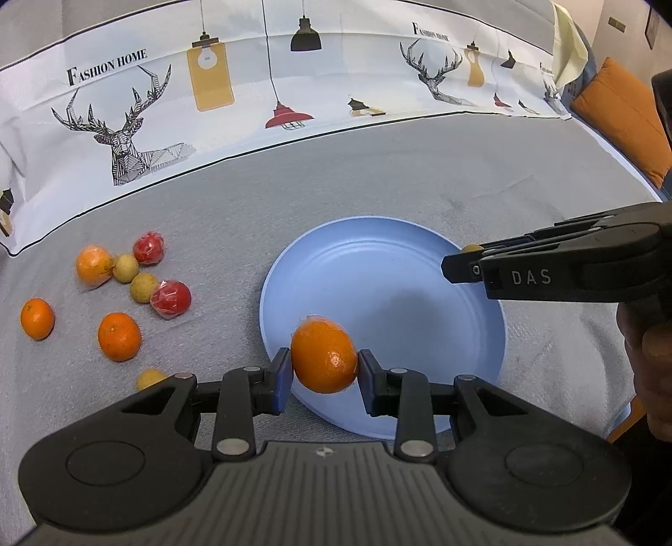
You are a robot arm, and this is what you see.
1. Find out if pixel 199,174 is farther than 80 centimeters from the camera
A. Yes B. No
B. No
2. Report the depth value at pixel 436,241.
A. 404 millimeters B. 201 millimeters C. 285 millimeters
C. 285 millimeters
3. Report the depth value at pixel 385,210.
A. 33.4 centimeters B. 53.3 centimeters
A. 33.4 centimeters
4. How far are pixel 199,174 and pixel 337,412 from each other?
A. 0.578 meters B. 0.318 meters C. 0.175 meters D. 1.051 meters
B. 0.318 meters
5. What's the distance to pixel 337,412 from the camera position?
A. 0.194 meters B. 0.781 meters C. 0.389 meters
A. 0.194 meters
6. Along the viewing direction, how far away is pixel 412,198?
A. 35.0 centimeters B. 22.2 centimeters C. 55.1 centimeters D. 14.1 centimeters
A. 35.0 centimeters
